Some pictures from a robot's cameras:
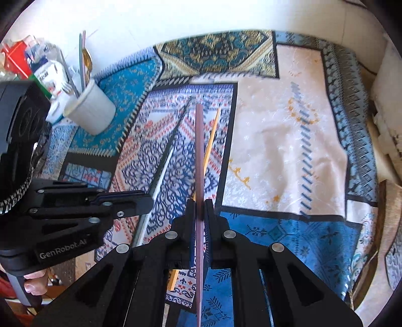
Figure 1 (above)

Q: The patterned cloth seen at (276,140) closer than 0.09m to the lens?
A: no
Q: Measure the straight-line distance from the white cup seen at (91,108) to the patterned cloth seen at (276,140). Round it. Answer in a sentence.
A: That's roughly 0.31m.
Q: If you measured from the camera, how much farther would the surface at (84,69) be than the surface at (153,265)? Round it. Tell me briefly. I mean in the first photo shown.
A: About 0.14m further away.
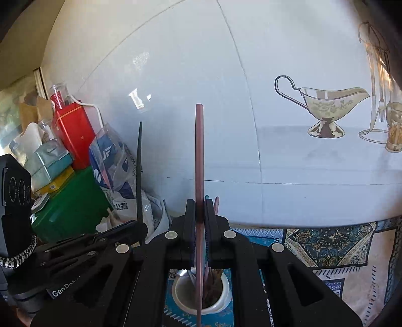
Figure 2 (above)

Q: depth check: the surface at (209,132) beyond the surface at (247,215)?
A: no
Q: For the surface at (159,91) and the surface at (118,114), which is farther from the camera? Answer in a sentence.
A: The more distant is the surface at (118,114).
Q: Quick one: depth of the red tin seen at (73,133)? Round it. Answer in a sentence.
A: I'd say 0.32m.
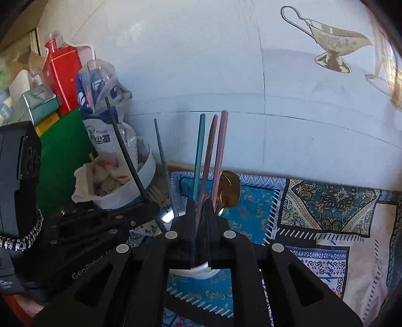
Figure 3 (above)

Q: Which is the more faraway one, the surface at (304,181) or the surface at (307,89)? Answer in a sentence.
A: The surface at (304,181) sits farther back.
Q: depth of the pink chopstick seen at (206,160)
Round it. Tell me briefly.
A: Roughly 0.18m from the viewpoint.
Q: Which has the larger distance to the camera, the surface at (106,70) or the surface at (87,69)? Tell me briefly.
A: Probably the surface at (106,70).
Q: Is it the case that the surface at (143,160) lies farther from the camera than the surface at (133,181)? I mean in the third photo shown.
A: yes
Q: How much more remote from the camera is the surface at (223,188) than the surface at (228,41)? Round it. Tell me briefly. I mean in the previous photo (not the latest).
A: 0.15m more distance.
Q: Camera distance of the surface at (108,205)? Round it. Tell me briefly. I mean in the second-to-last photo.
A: Around 0.40m.
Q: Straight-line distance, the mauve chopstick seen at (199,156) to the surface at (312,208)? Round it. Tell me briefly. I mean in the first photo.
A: Looks like 0.14m.
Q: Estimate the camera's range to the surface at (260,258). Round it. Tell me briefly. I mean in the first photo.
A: Depth: 0.06m.
